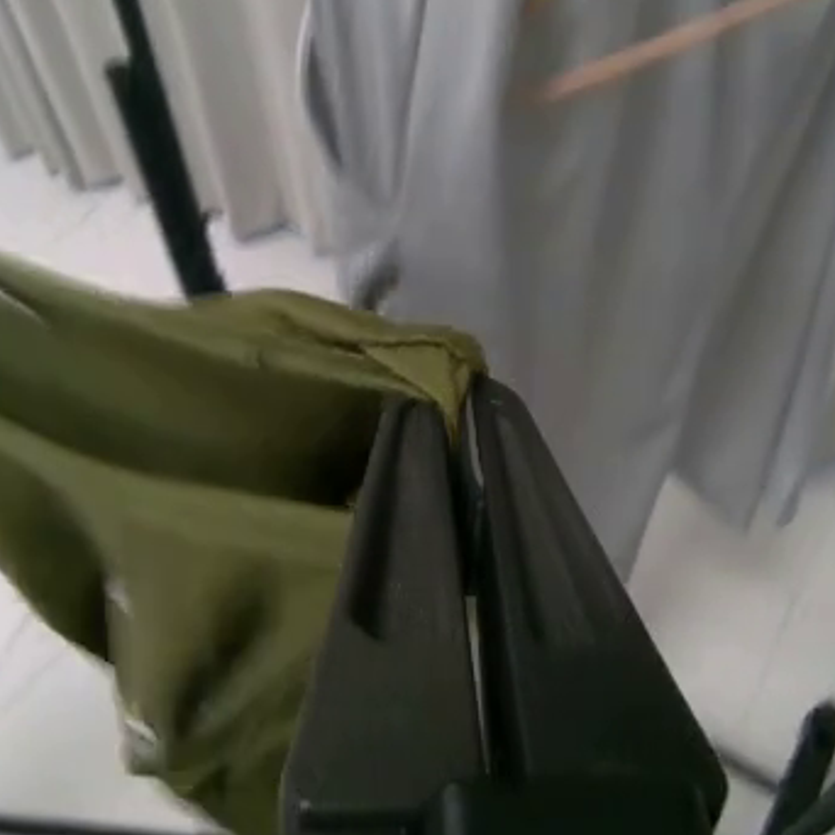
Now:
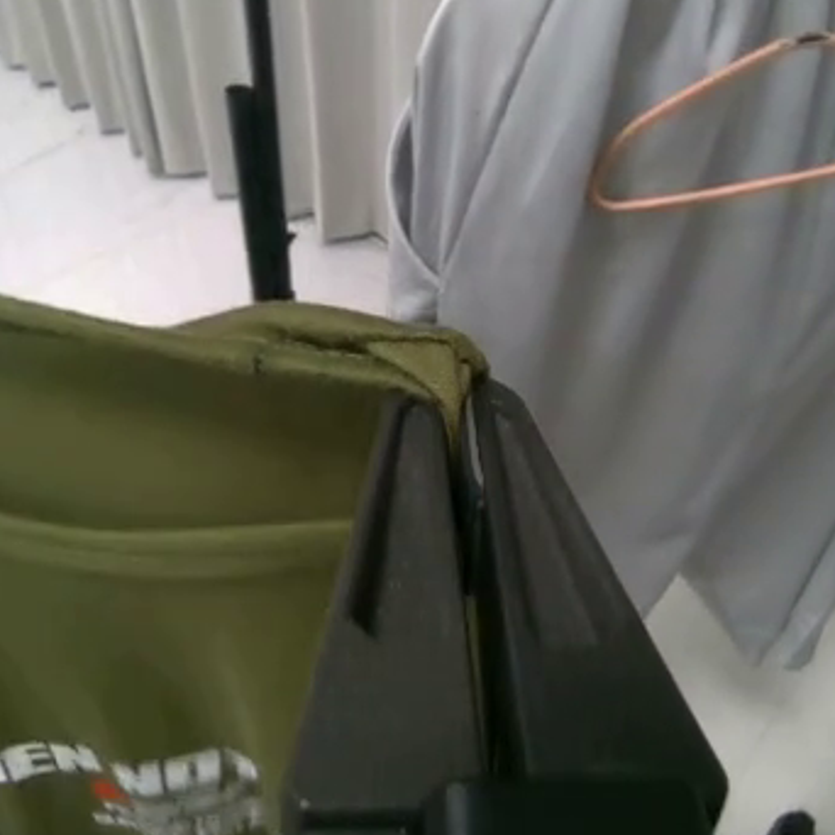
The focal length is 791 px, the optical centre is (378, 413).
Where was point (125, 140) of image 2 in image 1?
[38, 159]
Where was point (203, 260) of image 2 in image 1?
[137, 267]
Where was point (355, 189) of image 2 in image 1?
[276, 166]
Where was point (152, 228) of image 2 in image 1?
[78, 244]
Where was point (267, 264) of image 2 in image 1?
[188, 250]
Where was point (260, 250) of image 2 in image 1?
[177, 236]
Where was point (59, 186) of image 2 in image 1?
out of view
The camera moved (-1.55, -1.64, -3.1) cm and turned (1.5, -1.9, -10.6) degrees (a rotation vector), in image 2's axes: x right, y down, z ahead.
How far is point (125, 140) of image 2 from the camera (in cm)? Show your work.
Same point in image 1: (38, 159)
Lens distortion: small
With the camera's turn undone = (38, 159) rotated by (-1.5, 1.9, 10.6) degrees = (121, 130)
Parallax in y = 130 - 140 = -10 px
Pixels from centre = 130 - 413 = -283 px
Depth = (focal length * move down - pixels from centre * move ahead) / parallax = (791 * (-1.64) - (-283) * (-3.1)) / (-10) = (-1297.24 - 877.3) / (-10) = -2174.54 / (-10) = 217.5 cm
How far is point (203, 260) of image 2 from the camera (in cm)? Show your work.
Same point in image 1: (137, 267)
Lens distortion: small
With the camera's turn undone = (137, 267) rotated by (-1.5, 1.9, 10.6) degrees = (195, 251)
Parallax in y = 251 - 260 = -9 px, too small to triangulate
Depth by eye ~ 179.2 cm
